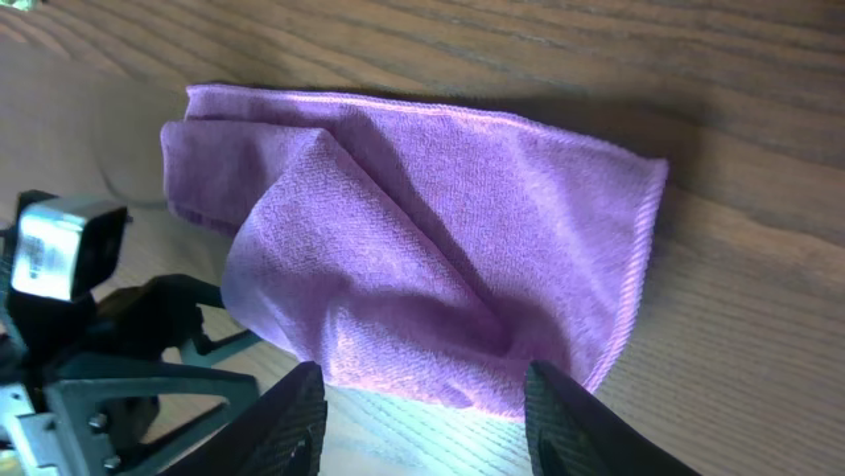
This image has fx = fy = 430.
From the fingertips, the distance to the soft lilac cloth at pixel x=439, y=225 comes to 5.3 inches.
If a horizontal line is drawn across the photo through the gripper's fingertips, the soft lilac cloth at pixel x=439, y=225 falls above it.
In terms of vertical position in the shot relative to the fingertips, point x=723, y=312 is further up.
